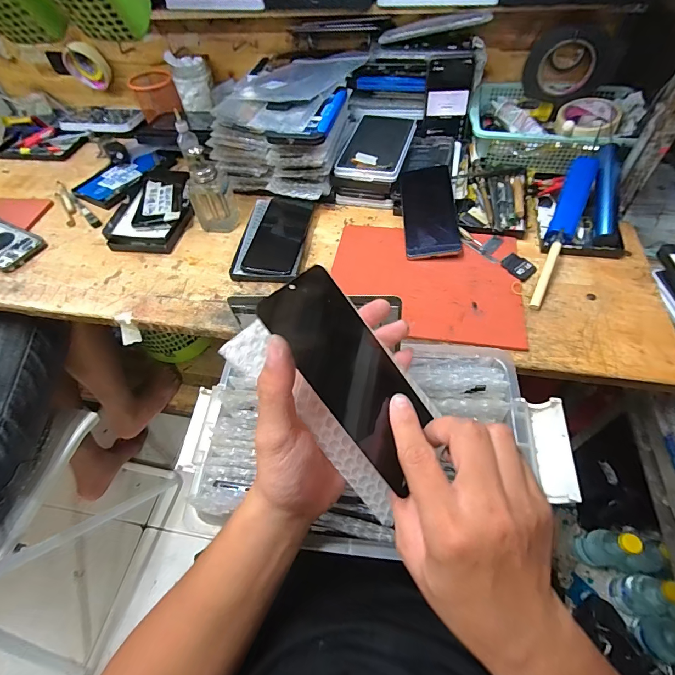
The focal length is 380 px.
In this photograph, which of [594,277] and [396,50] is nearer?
[594,277]

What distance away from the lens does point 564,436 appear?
340 mm

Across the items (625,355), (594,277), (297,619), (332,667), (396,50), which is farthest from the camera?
(396,50)

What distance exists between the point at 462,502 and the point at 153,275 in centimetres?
51.6

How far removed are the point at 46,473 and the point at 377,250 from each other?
71.4cm

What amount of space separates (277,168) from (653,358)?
21.63 inches

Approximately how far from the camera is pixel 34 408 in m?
0.63

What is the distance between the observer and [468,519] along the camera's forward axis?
0.671ft

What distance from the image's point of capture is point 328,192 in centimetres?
59.6

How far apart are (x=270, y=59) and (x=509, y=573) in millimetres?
793

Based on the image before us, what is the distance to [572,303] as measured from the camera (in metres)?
0.47

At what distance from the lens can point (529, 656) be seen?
0.694ft

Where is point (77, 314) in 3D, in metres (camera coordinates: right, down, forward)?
(-0.359, -0.031, 0.520)

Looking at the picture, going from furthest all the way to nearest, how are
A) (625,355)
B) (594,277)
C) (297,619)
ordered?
(594,277), (625,355), (297,619)

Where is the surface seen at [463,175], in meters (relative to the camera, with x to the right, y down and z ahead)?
(0.205, -0.263, 0.610)

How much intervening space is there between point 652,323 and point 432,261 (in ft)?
0.88

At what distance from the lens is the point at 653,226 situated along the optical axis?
67.3 centimetres

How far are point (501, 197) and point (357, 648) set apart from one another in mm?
592

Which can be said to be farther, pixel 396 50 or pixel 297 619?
pixel 396 50

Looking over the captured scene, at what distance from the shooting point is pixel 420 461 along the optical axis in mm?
226

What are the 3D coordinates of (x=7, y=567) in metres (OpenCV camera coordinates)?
(-0.530, 0.370, 0.605)

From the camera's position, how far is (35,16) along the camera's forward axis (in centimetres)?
40.4

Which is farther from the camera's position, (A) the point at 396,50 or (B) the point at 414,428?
(A) the point at 396,50
